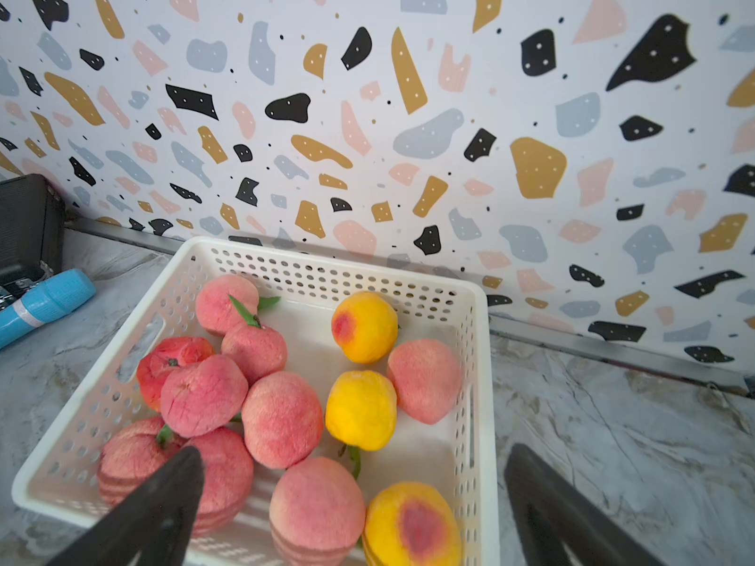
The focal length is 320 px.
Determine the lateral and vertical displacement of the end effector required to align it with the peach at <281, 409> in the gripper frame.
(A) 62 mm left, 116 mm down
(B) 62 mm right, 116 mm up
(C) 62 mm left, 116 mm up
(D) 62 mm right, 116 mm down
A
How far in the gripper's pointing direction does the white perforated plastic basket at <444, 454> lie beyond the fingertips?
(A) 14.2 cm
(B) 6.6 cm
A
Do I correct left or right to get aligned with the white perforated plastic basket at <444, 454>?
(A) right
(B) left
A
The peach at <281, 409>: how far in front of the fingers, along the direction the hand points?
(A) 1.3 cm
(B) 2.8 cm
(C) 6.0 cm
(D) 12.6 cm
D
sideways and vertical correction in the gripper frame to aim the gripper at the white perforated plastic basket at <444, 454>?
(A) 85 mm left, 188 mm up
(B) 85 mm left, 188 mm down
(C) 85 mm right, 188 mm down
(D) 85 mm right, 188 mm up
C
